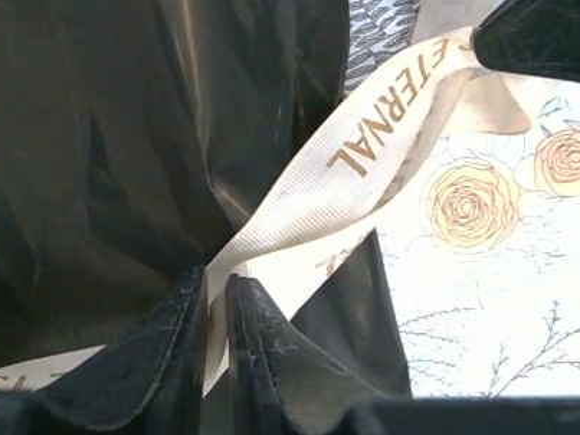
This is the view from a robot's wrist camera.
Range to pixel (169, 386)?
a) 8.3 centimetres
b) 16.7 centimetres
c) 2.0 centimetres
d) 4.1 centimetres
a) 8.3 centimetres
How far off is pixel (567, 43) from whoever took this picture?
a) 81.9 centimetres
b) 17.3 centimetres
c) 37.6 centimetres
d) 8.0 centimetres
b) 17.3 centimetres
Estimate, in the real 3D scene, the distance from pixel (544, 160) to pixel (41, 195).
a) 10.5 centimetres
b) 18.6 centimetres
b) 18.6 centimetres
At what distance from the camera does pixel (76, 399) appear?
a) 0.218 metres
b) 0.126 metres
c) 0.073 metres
c) 0.073 metres
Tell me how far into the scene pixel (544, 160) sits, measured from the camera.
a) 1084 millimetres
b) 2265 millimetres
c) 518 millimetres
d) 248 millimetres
d) 248 millimetres
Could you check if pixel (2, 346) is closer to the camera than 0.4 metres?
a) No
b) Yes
b) Yes
